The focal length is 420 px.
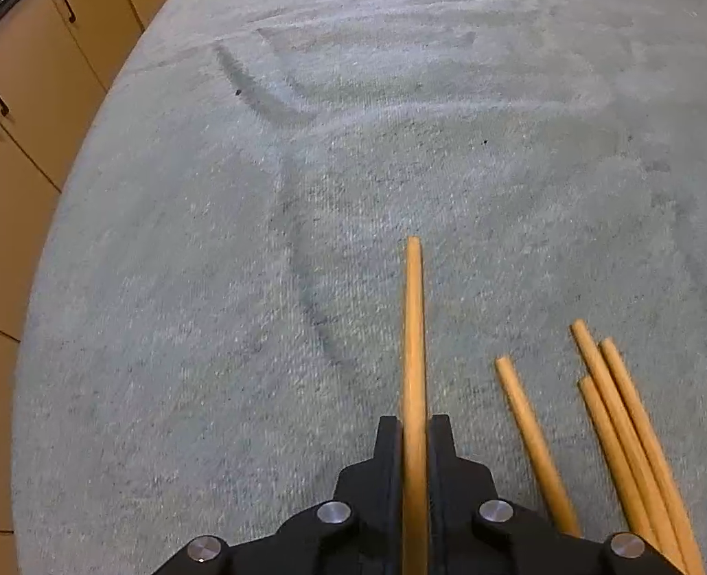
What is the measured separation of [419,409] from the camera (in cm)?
11.7

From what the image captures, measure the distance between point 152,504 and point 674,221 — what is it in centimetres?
23.7

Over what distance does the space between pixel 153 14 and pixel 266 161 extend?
1.49 meters

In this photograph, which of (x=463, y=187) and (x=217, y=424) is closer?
(x=217, y=424)

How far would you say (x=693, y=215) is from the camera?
0.14 metres

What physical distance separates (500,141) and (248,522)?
17.8cm

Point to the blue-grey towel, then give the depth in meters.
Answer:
(418, 102), 0.185 meters

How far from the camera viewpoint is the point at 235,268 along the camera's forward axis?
0.515 feet

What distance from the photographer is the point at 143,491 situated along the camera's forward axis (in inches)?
4.89

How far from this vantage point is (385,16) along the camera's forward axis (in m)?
0.23

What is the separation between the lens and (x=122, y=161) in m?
0.20

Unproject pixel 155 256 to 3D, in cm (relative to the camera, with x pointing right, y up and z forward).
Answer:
(-8.4, 1.4, 16.5)

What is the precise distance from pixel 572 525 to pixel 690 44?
0.34 meters

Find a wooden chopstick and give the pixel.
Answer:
(414, 343)

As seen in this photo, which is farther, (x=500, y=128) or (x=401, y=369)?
(x=500, y=128)

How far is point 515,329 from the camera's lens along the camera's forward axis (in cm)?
13.3

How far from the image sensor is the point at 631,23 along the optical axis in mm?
217

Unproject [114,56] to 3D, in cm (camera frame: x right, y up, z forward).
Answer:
(-78.9, 74.0, 104.3)

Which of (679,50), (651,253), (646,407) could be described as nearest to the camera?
(646,407)
